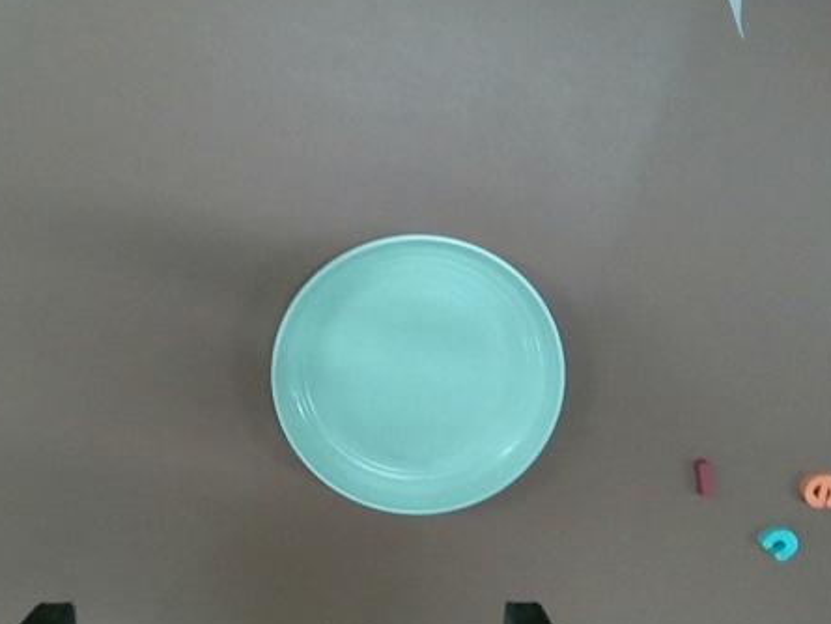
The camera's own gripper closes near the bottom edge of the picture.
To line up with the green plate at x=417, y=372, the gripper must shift right.
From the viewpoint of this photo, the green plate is 509mm away.
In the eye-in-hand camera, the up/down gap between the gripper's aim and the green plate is 12mm up.
